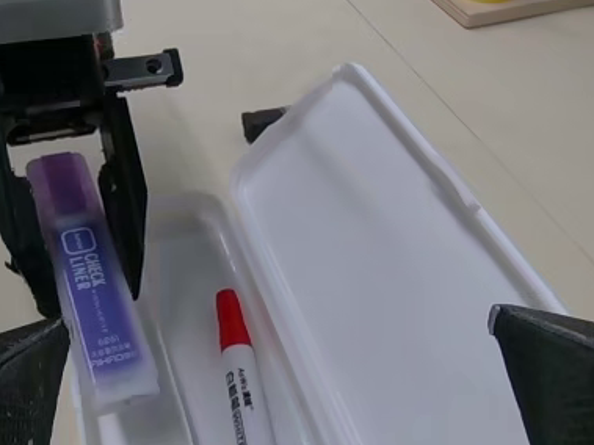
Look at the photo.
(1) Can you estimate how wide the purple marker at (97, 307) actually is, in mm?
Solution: Around 24 mm, I'd say.
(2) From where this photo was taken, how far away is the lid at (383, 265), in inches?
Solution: It's about 9.5 in away.
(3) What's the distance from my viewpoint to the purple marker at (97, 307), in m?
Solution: The purple marker at (97, 307) sits about 0.224 m away.
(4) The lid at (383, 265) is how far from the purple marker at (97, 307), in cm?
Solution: My estimate is 11.1 cm.
